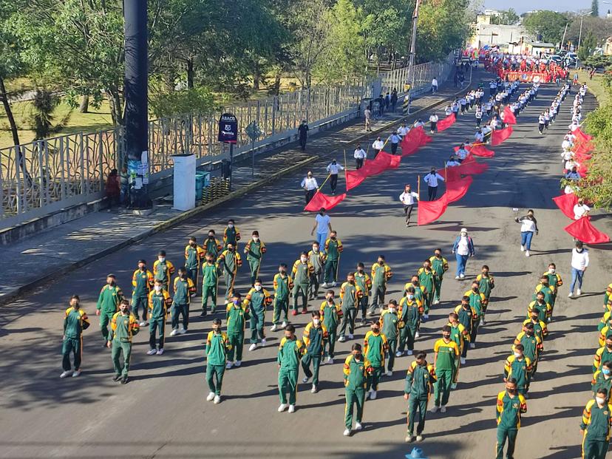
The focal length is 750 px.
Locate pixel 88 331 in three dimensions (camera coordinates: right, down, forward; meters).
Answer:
(-4.26, 2.00, 14.64)

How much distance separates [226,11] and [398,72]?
34697 millimetres

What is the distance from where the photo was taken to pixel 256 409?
461 inches

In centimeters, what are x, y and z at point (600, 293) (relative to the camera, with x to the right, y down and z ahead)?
(719, 155, 1825)

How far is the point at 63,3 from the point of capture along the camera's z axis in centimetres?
2728

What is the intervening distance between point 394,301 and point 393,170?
65.6 ft

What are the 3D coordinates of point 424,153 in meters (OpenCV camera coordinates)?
(5.98, -3.84, 37.72)

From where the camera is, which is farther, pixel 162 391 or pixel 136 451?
pixel 162 391

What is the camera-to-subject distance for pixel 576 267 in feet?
57.7

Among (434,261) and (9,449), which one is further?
(434,261)

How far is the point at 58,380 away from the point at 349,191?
57.1 ft

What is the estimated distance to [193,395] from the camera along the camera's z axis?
1214 centimetres

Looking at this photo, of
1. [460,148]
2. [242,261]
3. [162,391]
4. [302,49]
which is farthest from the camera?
[302,49]

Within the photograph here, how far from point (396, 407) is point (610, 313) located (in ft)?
16.7

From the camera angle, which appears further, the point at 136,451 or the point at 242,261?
the point at 242,261

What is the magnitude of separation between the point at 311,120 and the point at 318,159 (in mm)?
8173

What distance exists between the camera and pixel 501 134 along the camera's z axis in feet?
129

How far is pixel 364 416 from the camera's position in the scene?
11641mm

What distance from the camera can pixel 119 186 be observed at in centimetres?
2456

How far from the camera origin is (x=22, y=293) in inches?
663

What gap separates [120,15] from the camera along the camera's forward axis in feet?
86.1

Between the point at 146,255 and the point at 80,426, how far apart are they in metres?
9.28

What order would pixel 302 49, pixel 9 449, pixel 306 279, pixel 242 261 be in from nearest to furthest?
pixel 9 449 → pixel 306 279 → pixel 242 261 → pixel 302 49
